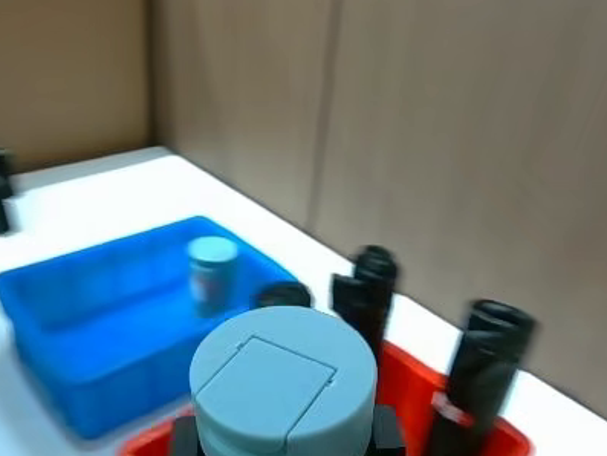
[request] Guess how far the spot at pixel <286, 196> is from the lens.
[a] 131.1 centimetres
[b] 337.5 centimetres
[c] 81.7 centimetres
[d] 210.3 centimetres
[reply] [c]
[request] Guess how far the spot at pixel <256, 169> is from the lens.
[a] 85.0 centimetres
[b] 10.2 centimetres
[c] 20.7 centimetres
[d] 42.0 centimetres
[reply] [a]
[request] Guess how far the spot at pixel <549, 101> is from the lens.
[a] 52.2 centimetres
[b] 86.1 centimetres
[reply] [a]
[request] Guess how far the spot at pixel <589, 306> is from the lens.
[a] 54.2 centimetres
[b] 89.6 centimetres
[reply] [a]
